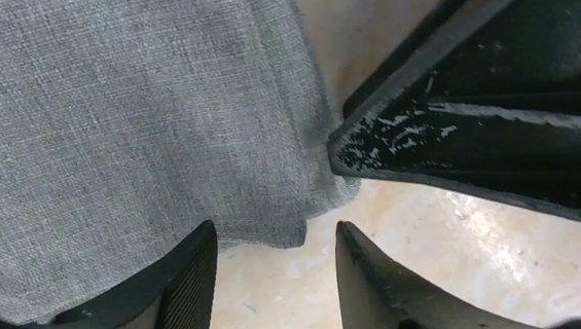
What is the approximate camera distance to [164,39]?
128 millimetres

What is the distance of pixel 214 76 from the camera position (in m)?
0.136

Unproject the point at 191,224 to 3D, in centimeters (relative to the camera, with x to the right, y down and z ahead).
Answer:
(-3.4, 2.1, 15.2)

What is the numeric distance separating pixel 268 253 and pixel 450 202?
79 mm

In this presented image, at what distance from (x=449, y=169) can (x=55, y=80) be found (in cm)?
11.3

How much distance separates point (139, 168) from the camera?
0.458 ft

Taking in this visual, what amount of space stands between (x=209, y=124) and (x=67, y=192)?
0.049m

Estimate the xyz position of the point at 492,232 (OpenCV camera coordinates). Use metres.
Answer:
(0.089, 0.030, 0.198)

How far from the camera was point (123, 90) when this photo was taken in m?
0.130

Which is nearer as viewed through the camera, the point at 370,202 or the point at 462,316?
the point at 462,316

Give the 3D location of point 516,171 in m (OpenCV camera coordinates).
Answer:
(0.057, 0.002, 0.114)

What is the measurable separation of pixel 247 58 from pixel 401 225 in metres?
0.093

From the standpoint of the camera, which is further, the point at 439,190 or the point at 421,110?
the point at 439,190

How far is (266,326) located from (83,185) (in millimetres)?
92

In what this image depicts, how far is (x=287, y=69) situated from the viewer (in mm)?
143

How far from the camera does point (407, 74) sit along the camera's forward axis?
11.1 cm

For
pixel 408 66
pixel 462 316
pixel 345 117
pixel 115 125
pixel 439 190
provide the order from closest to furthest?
pixel 462 316
pixel 408 66
pixel 115 125
pixel 345 117
pixel 439 190

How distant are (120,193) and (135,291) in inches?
2.42

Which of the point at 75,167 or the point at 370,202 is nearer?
the point at 75,167

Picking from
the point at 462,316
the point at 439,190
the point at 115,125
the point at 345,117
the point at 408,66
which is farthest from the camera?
the point at 439,190

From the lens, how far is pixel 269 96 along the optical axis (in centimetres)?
14.4

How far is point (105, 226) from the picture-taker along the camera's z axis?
0.143 meters

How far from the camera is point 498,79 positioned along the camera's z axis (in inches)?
4.10
